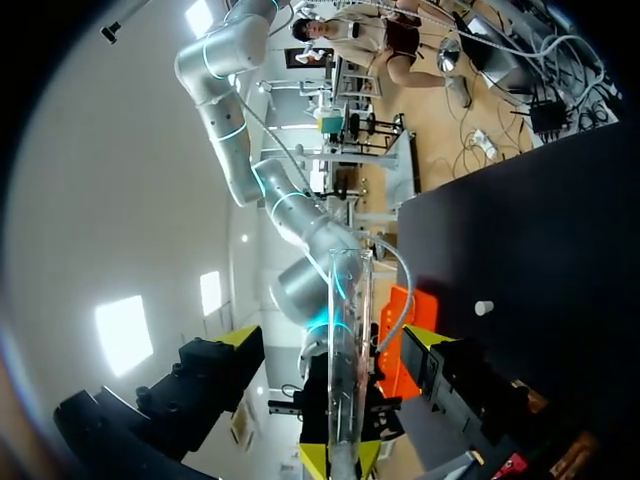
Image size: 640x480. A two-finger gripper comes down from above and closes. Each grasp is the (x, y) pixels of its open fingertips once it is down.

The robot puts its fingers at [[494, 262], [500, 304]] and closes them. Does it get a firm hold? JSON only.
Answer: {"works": false, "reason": "misses"}

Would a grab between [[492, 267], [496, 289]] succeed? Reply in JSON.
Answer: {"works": false, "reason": "misses"}

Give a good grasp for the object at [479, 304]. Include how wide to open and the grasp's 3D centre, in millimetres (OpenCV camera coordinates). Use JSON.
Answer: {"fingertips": [[486, 294], [488, 320]], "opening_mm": 42, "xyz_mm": [239, 87, 251]}

